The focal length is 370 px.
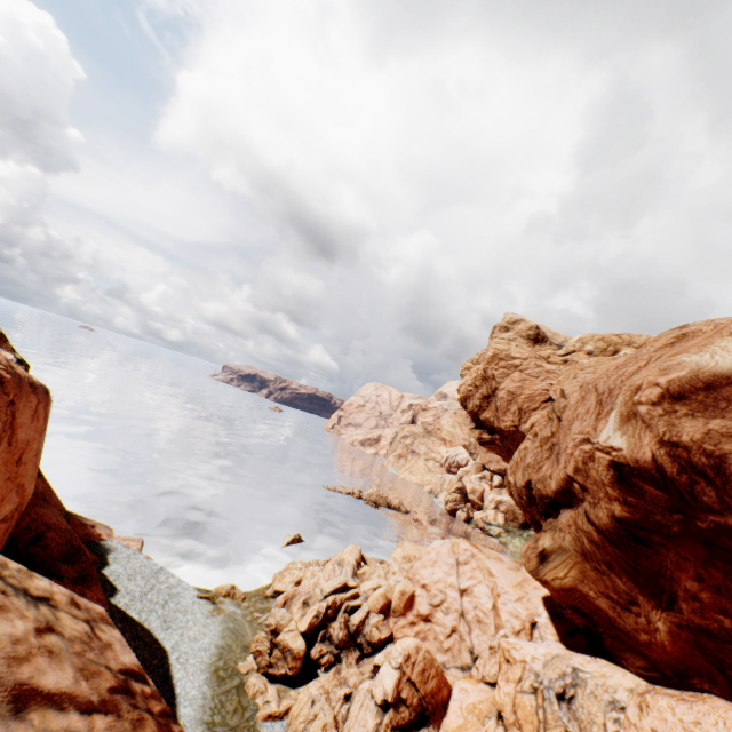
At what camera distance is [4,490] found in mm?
17031

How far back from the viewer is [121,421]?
7019cm

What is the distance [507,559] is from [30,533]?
29.5 metres

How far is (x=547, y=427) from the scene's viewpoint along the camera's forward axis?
23.5m

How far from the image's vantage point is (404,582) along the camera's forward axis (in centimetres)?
2658

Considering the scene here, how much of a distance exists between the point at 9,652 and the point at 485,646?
26353 millimetres

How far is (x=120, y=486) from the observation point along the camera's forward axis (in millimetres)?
42844

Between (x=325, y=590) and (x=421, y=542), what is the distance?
34619 mm

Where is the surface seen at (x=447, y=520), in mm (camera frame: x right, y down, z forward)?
(16870, 31970, 75500)

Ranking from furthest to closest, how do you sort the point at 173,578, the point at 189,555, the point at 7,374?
the point at 189,555 > the point at 173,578 > the point at 7,374

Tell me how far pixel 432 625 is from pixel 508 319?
2161 inches

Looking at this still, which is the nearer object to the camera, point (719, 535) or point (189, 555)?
point (719, 535)

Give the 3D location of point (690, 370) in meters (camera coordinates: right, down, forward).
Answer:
(11.50, 0.14, 12.98)

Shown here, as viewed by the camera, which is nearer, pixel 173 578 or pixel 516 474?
pixel 516 474

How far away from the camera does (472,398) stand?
58156 mm

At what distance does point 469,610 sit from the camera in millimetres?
24109

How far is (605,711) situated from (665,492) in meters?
9.64

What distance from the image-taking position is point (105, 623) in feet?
17.0

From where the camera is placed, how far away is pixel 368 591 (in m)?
27.5

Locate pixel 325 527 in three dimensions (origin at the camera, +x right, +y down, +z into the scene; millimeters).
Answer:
(-5623, 22413, 50688)

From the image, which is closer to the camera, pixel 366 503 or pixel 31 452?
pixel 31 452

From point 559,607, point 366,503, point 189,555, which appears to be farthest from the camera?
point 366,503

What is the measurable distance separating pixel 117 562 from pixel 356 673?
1920 centimetres
